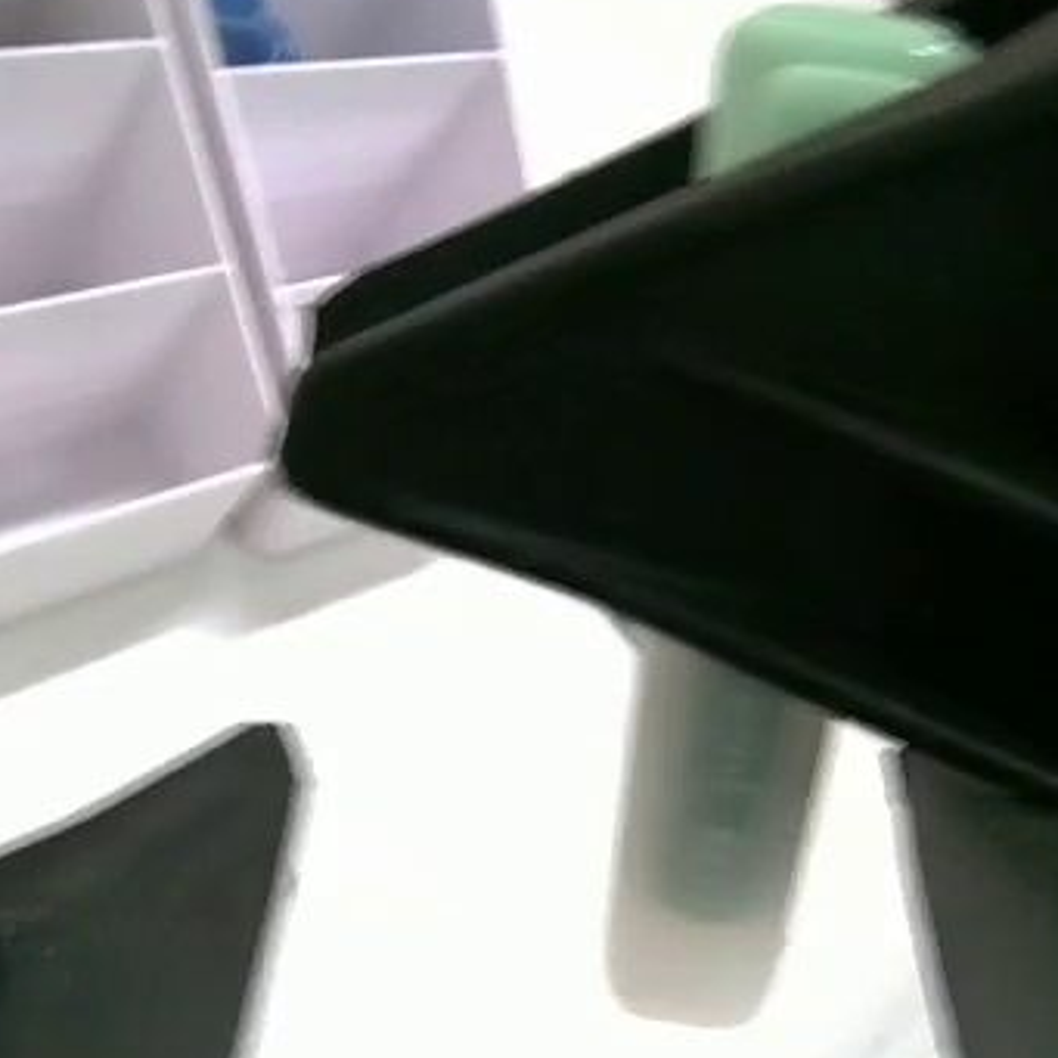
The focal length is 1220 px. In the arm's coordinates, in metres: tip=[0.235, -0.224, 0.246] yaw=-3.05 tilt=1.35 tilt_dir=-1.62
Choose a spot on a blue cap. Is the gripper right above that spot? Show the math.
Blue cap: at (240, 4)
Where the gripper would land: (597, 748)
Error right in the image ≈ -0.041 m
Error up in the image ≈ 0.221 m
Image right, in the arm's axes = (cos(yaw), sin(yaw)) = (cos(-3.05), sin(-3.05)) = (-0.996, -0.091)
Image up, in the arm's axes = (-sin(yaw), cos(yaw)) = (0.091, -0.996)
Move = error right · image right + error up · image up = -0.041 · (-0.996, -0.091) + 0.221 · (0.091, -0.996) = (0.061, -0.216) m
Goal = tip + move = (0.235, -0.224) + (0.061, -0.216) = (0.296, -0.440) m
Length of the move = √(0.061² + (-0.216)²) = 0.224 m
Lined up (within 0.02 m)? 0.224 ≥ 0.02, so no
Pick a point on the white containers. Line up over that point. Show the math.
White containers: at (17, 321)
Where the gripper would land: (597, 748)
Error right in the image ≈ -0.072 m
Error up in the image ≈ 0.132 m
Image right, in the arm's axes = (cos(yaw), sin(yaw)) = (cos(-3.05), sin(-3.05)) = (-0.996, -0.091)
Image up, in the arm's axes = (-sin(yaw), cos(yaw)) = (0.091, -0.996)
Move = error right · image right + error up · image up = -0.072 · (-0.996, -0.091) + 0.132 · (0.091, -0.996) = (0.084, -0.125) m
Goal = tip + move = (0.235, -0.224) + (0.084, -0.125) = (0.319, -0.349) m
Length of the move = √(0.084² + (-0.125)²) = 0.151 m
Lined up to begin with (within 0.02 m)? 0.151 ≥ 0.02, so no
